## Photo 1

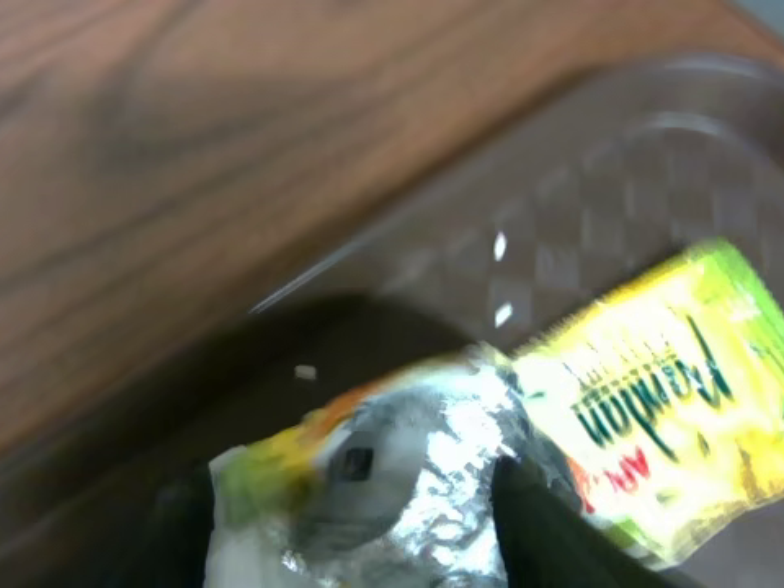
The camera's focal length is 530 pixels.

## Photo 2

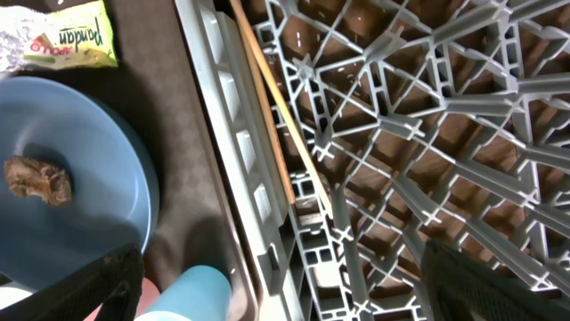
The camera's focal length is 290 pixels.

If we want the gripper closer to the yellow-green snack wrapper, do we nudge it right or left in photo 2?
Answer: left
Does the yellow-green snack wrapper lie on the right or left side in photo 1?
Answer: right
